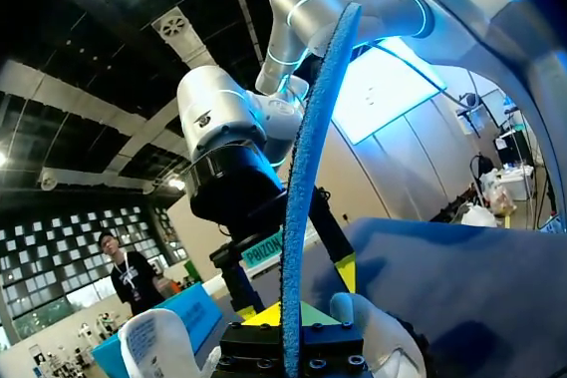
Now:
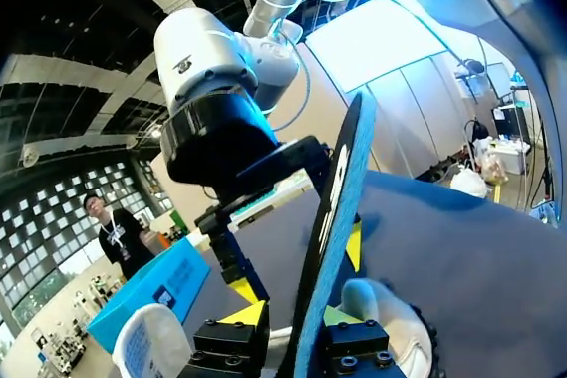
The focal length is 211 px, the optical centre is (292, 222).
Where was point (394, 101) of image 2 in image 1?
[400, 147]
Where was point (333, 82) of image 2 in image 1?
[342, 135]
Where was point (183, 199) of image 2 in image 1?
[198, 248]
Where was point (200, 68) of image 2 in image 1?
[218, 123]
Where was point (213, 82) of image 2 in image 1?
[228, 136]
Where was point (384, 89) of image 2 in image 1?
[390, 137]
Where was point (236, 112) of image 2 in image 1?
[247, 161]
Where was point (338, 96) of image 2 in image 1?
[348, 149]
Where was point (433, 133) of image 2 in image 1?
[440, 174]
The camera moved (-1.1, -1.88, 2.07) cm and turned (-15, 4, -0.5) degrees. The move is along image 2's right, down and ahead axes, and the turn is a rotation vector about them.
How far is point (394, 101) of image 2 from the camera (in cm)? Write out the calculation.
Match in image 1: (400, 147)
Lens distortion: too large to triangulate
Depth by eye ≈ 171.4 cm
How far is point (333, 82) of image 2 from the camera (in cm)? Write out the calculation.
Match in image 1: (342, 135)
Lens distortion: too large to triangulate
Depth by eye ≈ 166.7 cm
